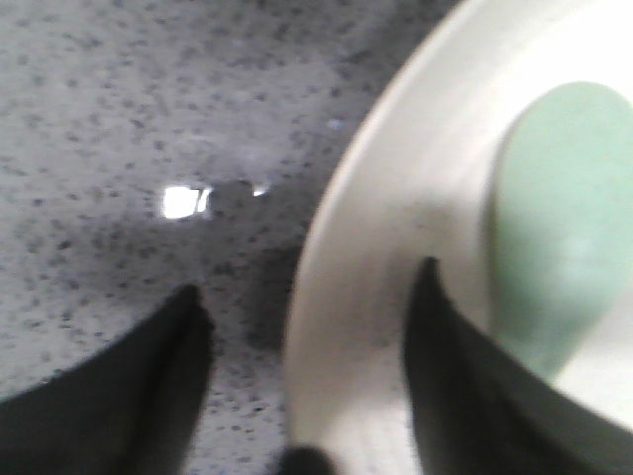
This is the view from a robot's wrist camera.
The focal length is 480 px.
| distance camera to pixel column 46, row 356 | 14 centimeters |
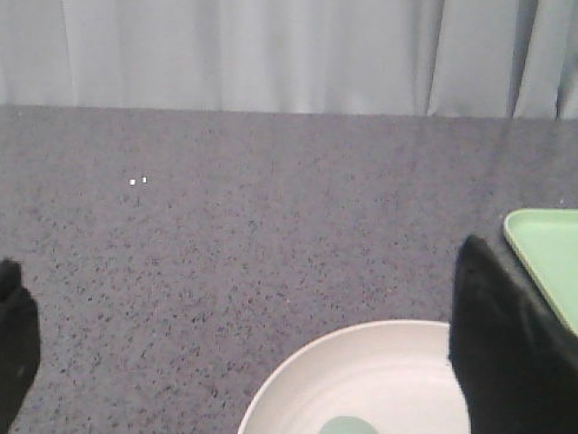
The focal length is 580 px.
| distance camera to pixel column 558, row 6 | 68 centimeters |
